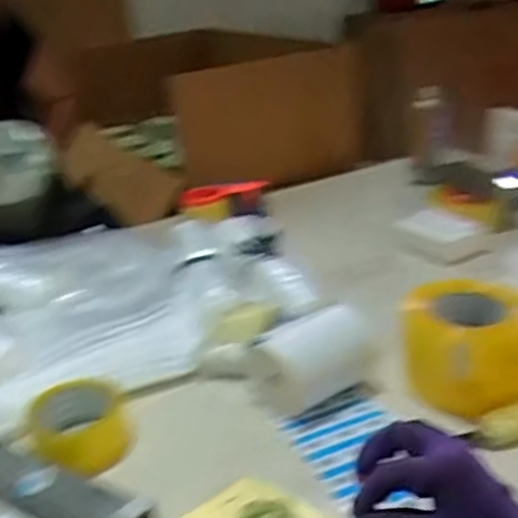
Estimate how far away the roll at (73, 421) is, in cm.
69.4
